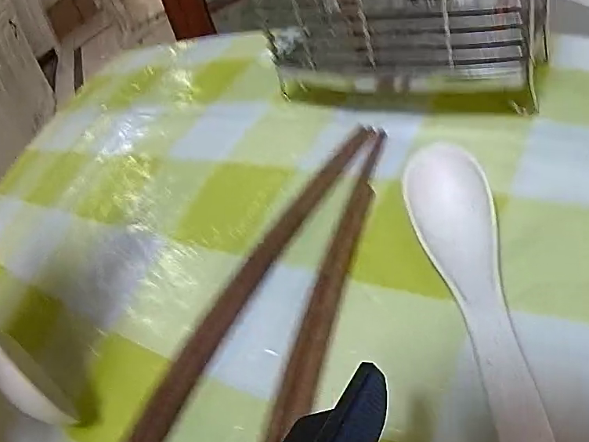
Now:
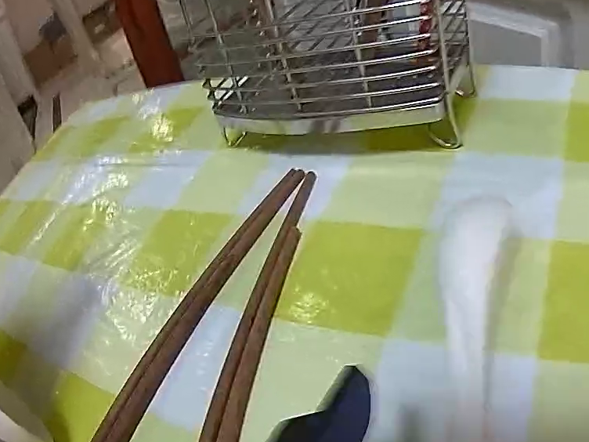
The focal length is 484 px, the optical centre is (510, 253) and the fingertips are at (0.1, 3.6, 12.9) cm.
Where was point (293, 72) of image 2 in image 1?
[367, 26]
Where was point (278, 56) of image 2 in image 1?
[354, 8]
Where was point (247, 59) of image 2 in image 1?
[308, 13]
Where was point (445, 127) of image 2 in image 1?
[524, 93]
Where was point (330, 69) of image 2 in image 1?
[409, 26]
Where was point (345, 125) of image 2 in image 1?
[416, 84]
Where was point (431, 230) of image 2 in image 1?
[514, 196]
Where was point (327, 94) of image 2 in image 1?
[401, 51]
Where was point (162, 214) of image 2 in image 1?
[213, 168]
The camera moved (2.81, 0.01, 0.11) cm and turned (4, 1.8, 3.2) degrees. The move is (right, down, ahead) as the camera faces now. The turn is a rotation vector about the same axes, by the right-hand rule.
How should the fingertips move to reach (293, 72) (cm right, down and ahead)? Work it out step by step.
In image 1: (367, 26)
Lens distortion: too large to triangulate
Depth by eye ≈ 21.5 cm
Right of the camera ≈ -11.0 cm
Down from the camera ≈ -9.2 cm
Offset = (right, down, depth) - fingertips = (-11.0, -9.2, 21.5) - (0.1, 3.6, 12.9) = (-11.1, -12.8, 8.6) cm
Between the fingers? no
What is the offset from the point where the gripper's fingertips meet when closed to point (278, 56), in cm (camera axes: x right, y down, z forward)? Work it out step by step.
In image 1: (354, 8)
Lens distortion: too large to triangulate
Depth by eye ≈ 21.2 cm
Right of the camera ≈ -11.9 cm
Down from the camera ≈ -10.1 cm
Offset = (right, down, depth) - fingertips = (-11.9, -10.1, 21.2) - (0.1, 3.6, 12.9) = (-12.0, -13.7, 8.3) cm
Between the fingers? no
